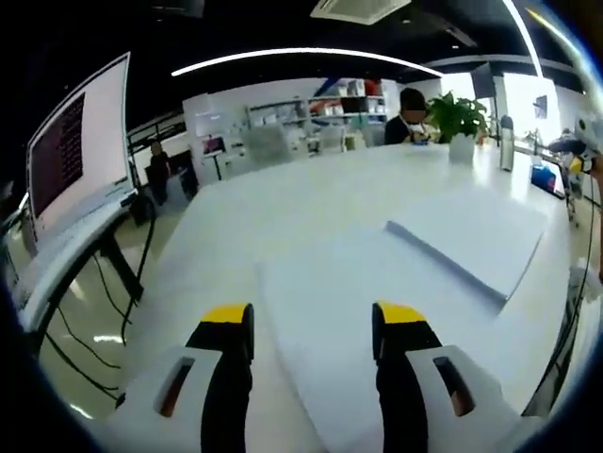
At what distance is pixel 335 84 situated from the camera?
466.8 centimetres

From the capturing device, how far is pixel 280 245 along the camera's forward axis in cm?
31.2

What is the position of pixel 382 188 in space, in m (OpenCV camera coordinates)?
(0.184, -0.086, 0.481)

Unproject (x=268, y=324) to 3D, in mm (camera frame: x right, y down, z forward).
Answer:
(-43, 102, 178)

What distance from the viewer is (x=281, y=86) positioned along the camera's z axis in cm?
426.3

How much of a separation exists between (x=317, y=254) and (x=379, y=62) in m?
6.356

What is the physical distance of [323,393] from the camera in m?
0.108

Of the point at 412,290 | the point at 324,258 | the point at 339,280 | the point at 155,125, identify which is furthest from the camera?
the point at 155,125

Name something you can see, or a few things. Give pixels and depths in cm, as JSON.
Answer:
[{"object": "single white sheet", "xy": [330, 330], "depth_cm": 16.3}, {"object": "white worktop", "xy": [312, 189], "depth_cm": 55.9}]

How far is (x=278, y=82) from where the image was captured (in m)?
4.207

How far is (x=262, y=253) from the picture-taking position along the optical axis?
11.83 inches

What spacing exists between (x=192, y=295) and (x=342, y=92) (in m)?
6.043

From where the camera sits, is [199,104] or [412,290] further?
[199,104]

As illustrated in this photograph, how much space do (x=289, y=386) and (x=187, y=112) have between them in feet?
18.047

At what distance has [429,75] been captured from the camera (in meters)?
4.011

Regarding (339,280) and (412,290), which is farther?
(339,280)

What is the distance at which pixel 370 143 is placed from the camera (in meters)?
2.890

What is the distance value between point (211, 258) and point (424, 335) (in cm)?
32.7
